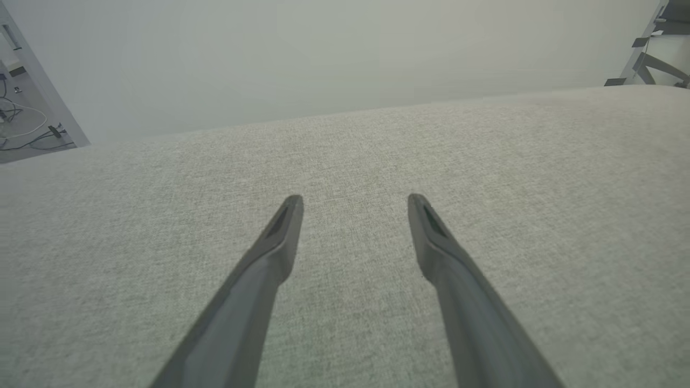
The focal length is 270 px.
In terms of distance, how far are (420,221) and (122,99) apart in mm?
578

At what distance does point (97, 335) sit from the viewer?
10.4 cm

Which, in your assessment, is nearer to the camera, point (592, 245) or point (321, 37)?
point (592, 245)

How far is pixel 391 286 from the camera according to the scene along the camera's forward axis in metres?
0.119

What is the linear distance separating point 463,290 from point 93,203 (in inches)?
8.87

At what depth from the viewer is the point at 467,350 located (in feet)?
0.189

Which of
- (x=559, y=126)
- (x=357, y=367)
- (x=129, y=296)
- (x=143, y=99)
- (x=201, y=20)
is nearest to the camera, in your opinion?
(x=357, y=367)

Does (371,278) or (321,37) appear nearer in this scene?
(371,278)

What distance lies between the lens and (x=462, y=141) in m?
0.218

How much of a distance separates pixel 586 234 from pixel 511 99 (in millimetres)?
241

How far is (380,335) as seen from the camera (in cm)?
10.3

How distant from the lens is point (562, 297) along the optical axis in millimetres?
112

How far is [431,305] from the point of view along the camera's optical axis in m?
0.111

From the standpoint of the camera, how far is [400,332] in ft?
0.339

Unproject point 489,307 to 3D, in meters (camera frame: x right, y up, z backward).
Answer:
(0.034, -0.029, -0.060)

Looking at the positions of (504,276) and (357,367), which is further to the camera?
(504,276)

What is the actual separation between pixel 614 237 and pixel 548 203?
35 millimetres

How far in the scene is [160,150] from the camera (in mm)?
233

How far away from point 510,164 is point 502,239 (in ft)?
0.257

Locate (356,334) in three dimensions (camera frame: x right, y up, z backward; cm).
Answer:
(0.5, -6.0, -10.3)

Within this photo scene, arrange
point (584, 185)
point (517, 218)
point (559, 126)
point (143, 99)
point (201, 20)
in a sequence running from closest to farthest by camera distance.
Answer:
point (517, 218), point (584, 185), point (559, 126), point (201, 20), point (143, 99)

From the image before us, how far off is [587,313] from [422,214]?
0.292 feet

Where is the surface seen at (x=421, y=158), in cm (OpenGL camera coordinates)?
(5.8, 2.0, -19.9)
